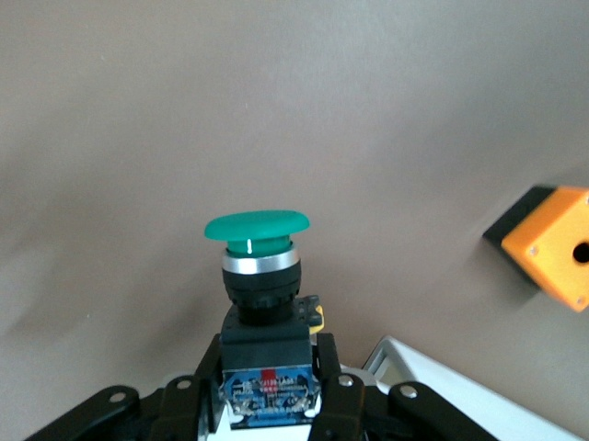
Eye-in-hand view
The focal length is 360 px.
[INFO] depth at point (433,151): 333 mm
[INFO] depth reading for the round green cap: 123 mm
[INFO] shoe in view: no
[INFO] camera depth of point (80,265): 339 mm
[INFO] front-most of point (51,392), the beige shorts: no beige shorts in view
